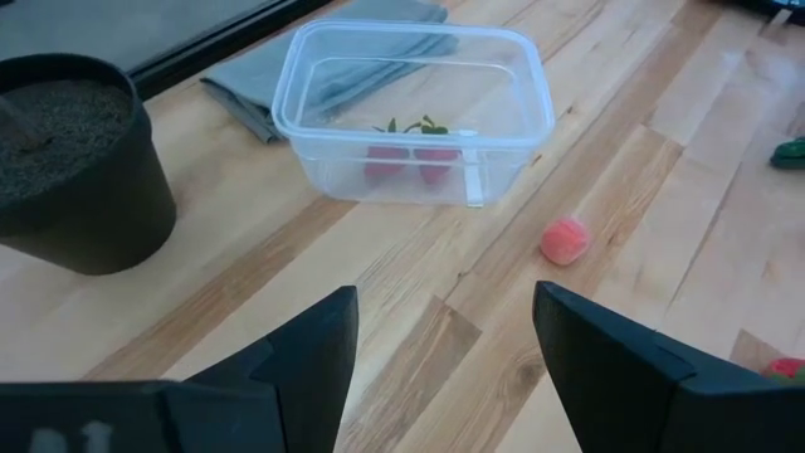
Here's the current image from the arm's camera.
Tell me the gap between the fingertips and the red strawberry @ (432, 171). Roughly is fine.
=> Around 17 cm
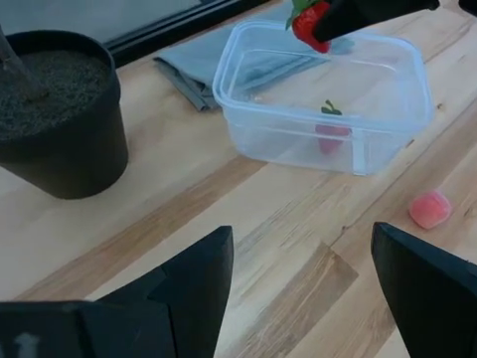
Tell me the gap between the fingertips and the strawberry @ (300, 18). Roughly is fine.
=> Around 18 cm
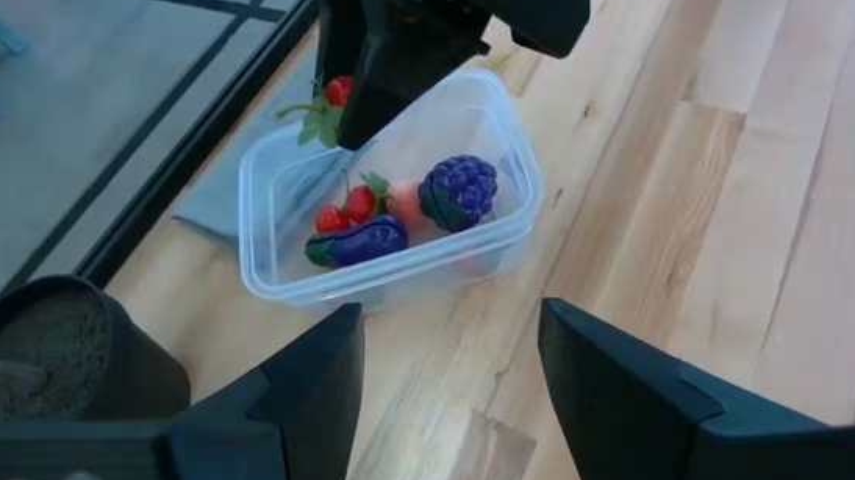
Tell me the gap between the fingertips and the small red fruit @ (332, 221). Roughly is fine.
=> Around 26 cm
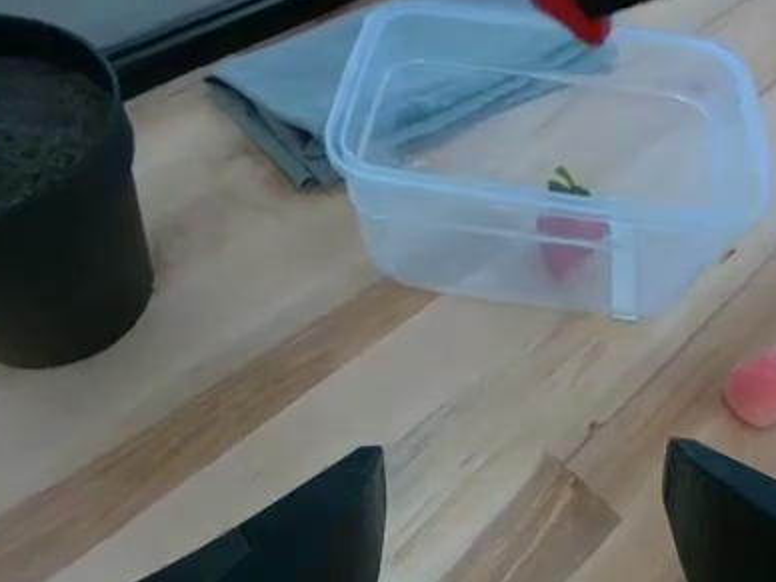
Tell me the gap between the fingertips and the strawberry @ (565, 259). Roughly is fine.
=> Around 17 cm
